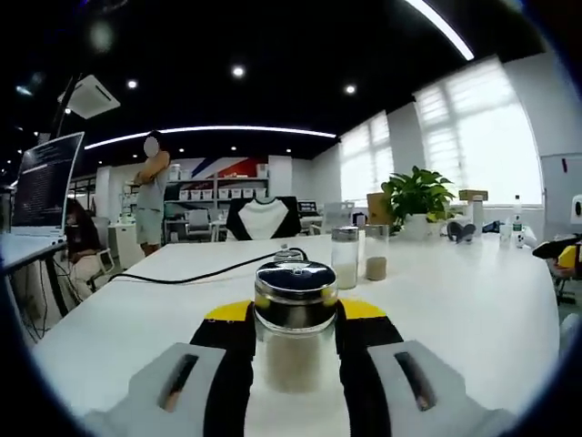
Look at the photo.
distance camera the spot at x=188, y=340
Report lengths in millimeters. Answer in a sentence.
Looking through the camera, the spot at x=188, y=340 is about 180 millimeters away.
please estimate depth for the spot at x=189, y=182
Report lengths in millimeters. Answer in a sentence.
The camera sees the spot at x=189, y=182 at a depth of 4626 millimeters.
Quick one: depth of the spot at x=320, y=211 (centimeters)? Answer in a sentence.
From the lens, the spot at x=320, y=211 is about 367.3 centimeters away.
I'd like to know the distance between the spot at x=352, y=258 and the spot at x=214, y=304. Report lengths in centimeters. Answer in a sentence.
As the crow flies, the spot at x=352, y=258 to the spot at x=214, y=304 is 27.4 centimeters.
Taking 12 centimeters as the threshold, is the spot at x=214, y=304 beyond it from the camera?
yes
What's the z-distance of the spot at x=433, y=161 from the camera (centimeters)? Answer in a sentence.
Along the camera's viewing axis, the spot at x=433, y=161 is 209.4 centimeters out.
